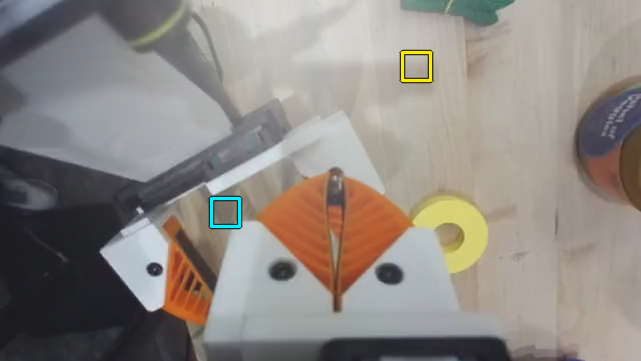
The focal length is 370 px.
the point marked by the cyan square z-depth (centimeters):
41.2
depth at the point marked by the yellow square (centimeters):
37.1
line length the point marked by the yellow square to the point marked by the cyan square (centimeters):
25.7
